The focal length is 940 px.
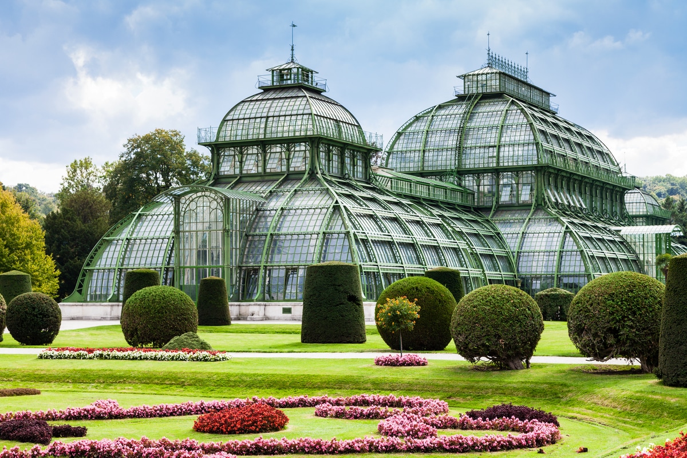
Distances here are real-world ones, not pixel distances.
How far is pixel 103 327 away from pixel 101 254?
46.9ft

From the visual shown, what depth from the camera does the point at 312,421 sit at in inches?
930

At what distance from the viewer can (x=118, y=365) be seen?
3350 cm

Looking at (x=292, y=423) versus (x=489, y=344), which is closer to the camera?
(x=292, y=423)

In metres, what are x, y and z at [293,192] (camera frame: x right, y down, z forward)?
(-3.59, -2.64, 67.25)

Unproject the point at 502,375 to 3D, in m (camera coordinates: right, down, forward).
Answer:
(4.81, 4.43, 28.33)

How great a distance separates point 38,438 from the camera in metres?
20.4

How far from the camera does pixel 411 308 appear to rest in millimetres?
35156

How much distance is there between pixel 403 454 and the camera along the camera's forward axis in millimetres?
20016

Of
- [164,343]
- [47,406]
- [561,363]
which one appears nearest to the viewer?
[47,406]

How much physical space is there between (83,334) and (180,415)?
25.6 meters

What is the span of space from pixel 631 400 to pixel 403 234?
44364 millimetres

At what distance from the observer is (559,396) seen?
26.0m

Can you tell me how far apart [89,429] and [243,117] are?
2062 inches

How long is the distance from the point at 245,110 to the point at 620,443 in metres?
56.3

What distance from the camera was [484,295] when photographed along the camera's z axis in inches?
1158

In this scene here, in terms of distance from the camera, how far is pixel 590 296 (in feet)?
91.0

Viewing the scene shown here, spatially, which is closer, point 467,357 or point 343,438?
point 343,438

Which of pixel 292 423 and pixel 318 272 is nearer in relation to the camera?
pixel 292 423

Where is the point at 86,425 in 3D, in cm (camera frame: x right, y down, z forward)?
(-629, 482, 2300)

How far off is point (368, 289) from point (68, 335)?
20216mm

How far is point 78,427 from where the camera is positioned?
2127 cm

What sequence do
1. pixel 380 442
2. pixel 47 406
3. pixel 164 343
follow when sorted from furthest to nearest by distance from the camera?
pixel 164 343 > pixel 47 406 > pixel 380 442
